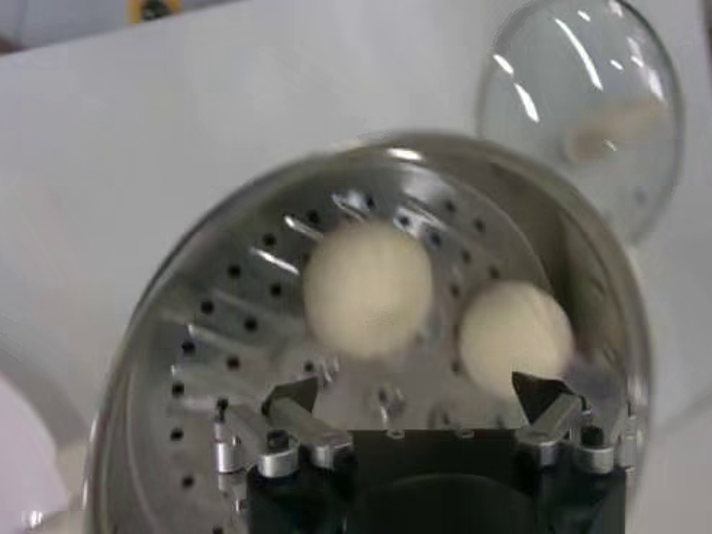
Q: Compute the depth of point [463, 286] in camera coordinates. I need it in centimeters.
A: 30.6
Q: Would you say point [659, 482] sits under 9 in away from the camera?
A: no
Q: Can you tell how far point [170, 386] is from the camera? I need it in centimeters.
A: 25.4
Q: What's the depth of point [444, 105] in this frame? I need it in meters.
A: 0.457
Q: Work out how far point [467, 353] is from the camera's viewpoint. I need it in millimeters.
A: 298
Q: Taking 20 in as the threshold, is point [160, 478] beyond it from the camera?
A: no
